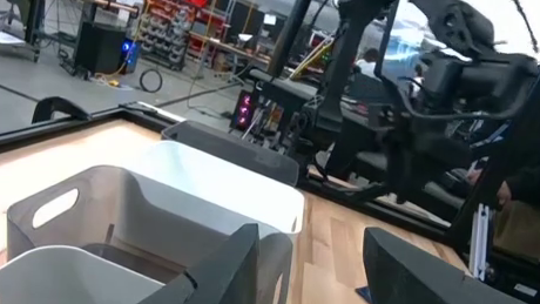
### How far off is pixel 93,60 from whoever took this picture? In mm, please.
3405 mm

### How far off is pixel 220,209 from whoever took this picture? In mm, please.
371 mm

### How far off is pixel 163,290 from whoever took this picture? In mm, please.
66 mm

